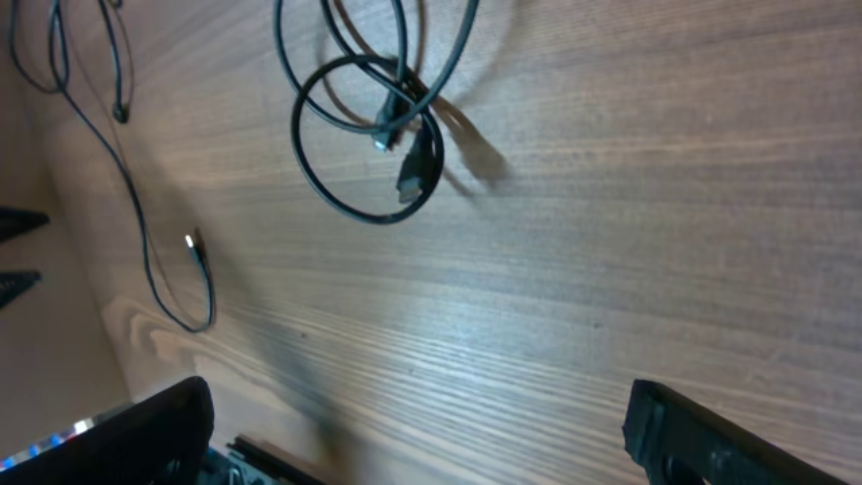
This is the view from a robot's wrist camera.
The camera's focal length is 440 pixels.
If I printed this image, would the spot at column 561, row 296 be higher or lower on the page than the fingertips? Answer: higher
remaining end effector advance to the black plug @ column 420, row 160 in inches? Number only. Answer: 7.2
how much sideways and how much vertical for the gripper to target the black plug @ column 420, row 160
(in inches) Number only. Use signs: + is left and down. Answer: (0.2, -0.3)
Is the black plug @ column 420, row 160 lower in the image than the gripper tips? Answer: no
